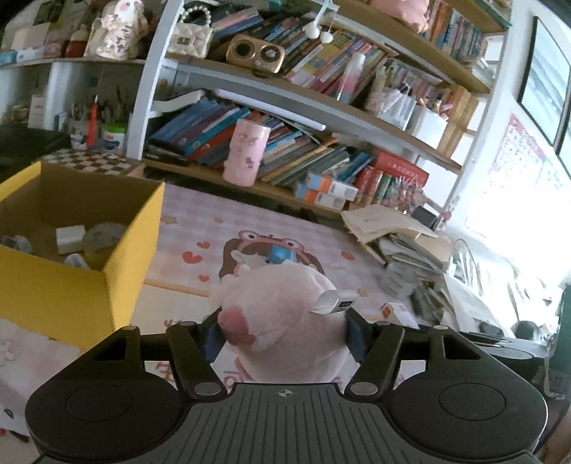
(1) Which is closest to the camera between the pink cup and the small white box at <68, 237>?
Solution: The small white box
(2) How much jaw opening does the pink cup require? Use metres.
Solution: 0.086 meters
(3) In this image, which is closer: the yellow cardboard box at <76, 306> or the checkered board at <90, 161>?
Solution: The yellow cardboard box
